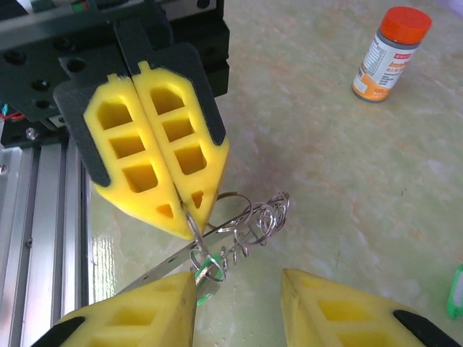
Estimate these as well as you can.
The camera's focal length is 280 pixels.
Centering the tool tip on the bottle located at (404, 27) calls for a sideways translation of one hundred ninety millimetres to the right.
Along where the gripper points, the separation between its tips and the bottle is two hundred eighty-five millimetres.
